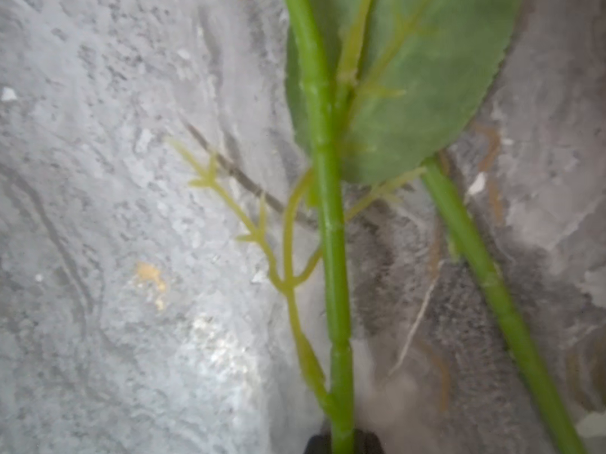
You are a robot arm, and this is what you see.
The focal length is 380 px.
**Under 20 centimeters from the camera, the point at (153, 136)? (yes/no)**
yes

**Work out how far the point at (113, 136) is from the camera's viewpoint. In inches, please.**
About 3.8 inches from the camera.

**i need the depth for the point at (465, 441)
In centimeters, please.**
About 9.0 centimeters from the camera.

